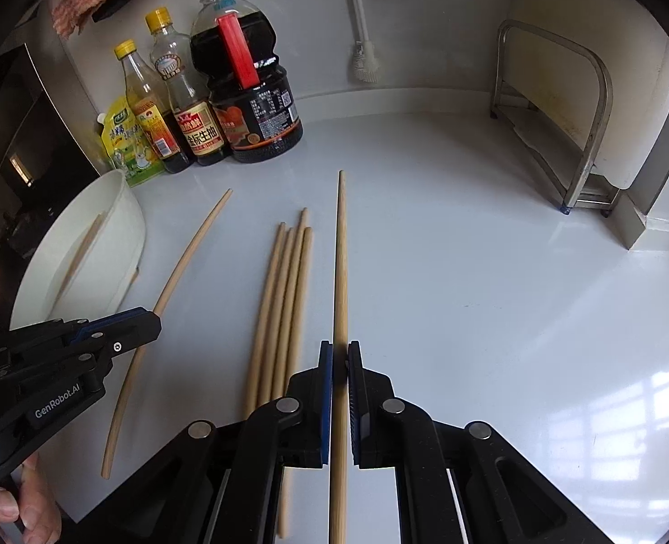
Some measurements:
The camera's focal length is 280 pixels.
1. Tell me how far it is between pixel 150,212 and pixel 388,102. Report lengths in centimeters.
37.7
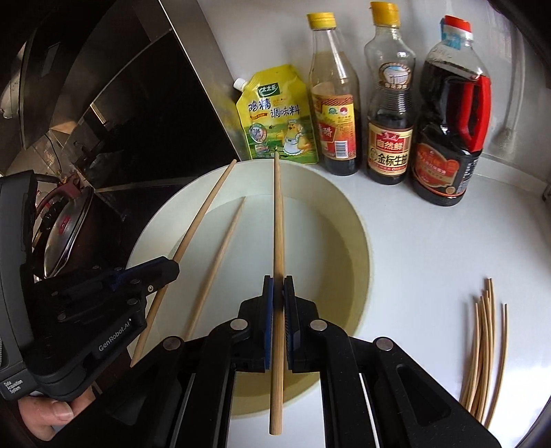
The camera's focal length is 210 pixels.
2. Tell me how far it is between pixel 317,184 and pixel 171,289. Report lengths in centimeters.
23.5
